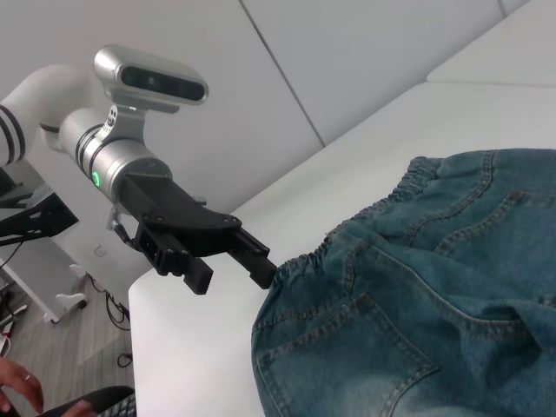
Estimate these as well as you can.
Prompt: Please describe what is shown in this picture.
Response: A robotic arm with a black gripper and a mounted camera is positioned beside a blue denim garment on a white surface, with part of a person's hand visible at the lower left.

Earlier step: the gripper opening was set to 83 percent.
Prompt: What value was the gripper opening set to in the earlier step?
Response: The gripper opening was set to 83 percent.

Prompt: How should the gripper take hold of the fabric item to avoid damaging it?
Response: Gently, by a gathered edge.

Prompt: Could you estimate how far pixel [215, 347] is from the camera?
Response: About 54.3 centimeters.

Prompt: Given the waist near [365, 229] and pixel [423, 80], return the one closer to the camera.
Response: The waist near [365, 229], by the look of it.

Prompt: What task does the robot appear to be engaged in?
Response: The robot appears to be manipulating a garment laid out on a white surface.

